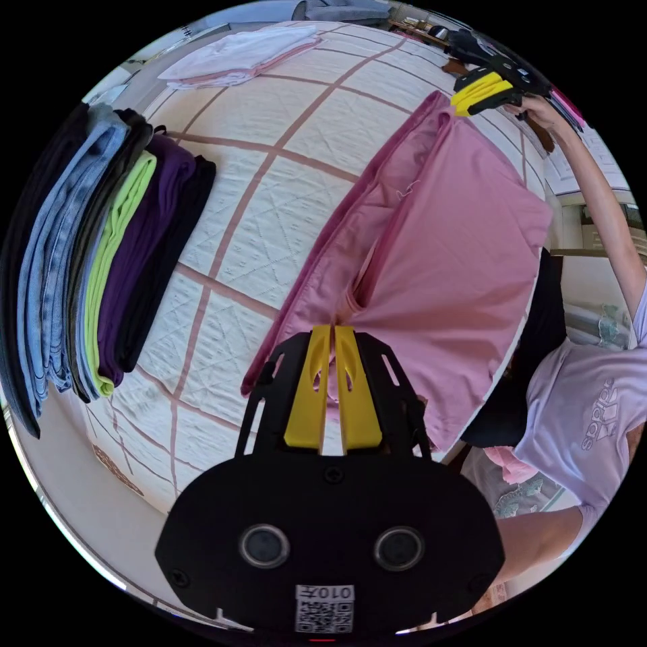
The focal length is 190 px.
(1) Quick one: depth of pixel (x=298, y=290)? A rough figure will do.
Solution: 0.20 m
